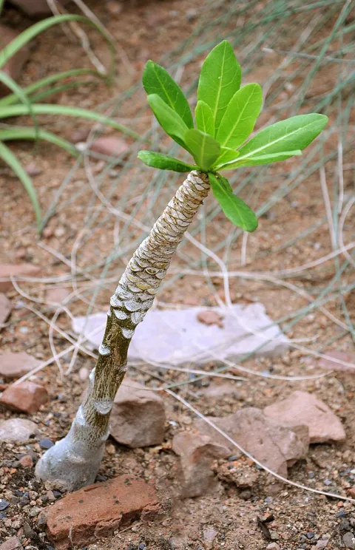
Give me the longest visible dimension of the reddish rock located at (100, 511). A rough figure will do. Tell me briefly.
9 centimeters end to end.
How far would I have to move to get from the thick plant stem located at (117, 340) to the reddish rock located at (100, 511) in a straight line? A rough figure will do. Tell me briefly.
Straight line: 14 centimeters.
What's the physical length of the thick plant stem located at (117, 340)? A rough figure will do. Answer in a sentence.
That's around 26 centimeters.
